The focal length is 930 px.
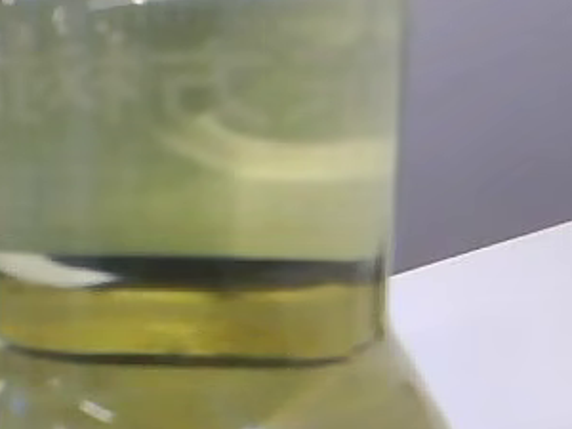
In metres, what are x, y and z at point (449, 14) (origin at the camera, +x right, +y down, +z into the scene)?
(0.190, -0.236, 1.156)

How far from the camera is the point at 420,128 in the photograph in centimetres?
120.4

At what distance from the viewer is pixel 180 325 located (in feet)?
0.26

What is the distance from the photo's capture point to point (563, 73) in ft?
4.02

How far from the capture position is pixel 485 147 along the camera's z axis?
4.062 feet

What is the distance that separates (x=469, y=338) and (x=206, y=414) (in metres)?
0.66

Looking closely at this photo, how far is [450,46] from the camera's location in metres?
1.17

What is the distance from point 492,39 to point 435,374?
24.02 inches

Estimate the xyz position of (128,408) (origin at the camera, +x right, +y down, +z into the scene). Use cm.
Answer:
(-1.3, 1.7, 7.8)

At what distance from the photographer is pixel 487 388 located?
661mm

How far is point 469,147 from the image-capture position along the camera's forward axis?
4.044 ft

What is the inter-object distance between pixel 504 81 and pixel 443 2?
133mm

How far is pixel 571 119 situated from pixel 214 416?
1237mm

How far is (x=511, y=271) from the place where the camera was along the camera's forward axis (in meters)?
0.79

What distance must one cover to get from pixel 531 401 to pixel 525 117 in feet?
2.16

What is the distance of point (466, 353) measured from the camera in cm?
70.3

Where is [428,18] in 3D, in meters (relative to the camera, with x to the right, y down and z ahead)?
(0.165, -0.231, 1.150)
